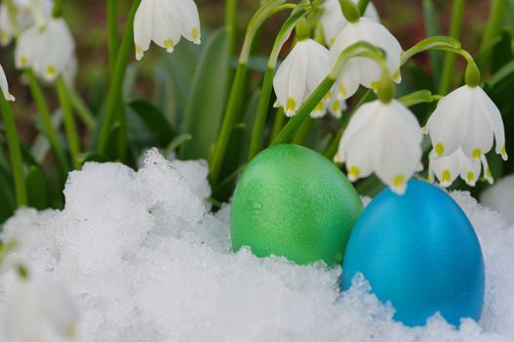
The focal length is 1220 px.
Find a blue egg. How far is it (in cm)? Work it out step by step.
Position in the image: (417, 256)
Edges: (369, 205), (478, 315)
Size in pixels = sqrt((478 - 369)^2 + (315 - 205)^2) = 155 px
True size: about 5.0 cm
Distance = focal length * true size / size in pixels = 1220 * 5.0 / 155 = 39.4 cm
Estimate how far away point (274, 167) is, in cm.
41.3
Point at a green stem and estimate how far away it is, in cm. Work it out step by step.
Position in the image: (228, 121)
Edges: (212, 182), (244, 64)
Size in pixels = sqrt((244 - 212)^2 + (182 - 64)^2) = 122 px
True size: about 4.7 cm
Distance = focal length * true size / size in pixels = 1220 * 4.7 / 122 = 47.0 cm
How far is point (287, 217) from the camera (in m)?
0.407
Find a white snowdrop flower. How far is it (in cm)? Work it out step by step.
Position in the image: (381, 144)
Edges: (376, 101), (395, 192)
Size in pixels = sqrt((395 - 376)^2 + (192 - 101)^2) = 93 px
True size: about 2.7 cm
Distance = focal length * true size / size in pixels = 1220 * 2.7 / 93 = 35.4 cm
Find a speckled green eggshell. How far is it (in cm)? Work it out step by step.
Position in the image: (294, 206)
Edges: (234, 193), (356, 220)
Size in pixels = sqrt((356 - 234)^2 + (220 - 193)^2) = 125 px
True size: about 4.2 cm
Distance = focal length * true size / size in pixels = 1220 * 4.2 / 125 = 41.0 cm
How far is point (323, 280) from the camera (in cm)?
40.5
